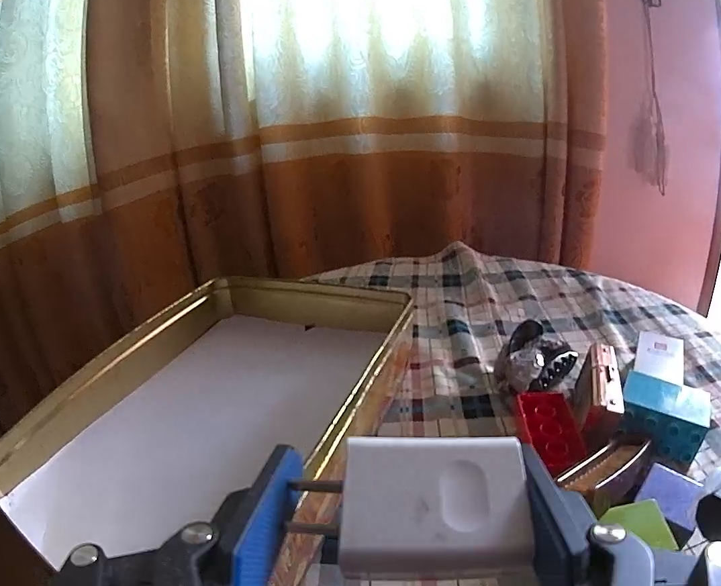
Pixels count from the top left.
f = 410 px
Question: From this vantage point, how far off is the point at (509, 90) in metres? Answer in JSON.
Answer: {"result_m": 0.660}

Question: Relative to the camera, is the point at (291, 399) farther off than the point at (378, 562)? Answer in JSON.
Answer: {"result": true}

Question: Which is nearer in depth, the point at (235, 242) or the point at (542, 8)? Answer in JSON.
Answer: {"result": "point at (542, 8)"}

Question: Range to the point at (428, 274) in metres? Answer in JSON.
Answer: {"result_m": 0.473}

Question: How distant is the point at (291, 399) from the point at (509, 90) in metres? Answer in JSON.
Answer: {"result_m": 0.676}

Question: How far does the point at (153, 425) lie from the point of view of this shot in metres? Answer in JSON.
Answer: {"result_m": 0.250}

